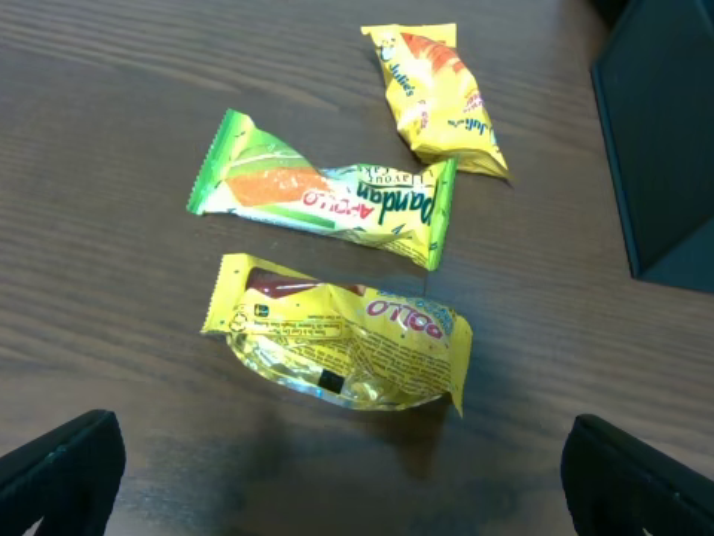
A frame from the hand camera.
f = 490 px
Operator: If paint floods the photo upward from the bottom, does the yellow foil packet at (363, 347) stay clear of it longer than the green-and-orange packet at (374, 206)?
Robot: no
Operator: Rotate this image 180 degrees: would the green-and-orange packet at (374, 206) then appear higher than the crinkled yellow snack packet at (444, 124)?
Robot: yes
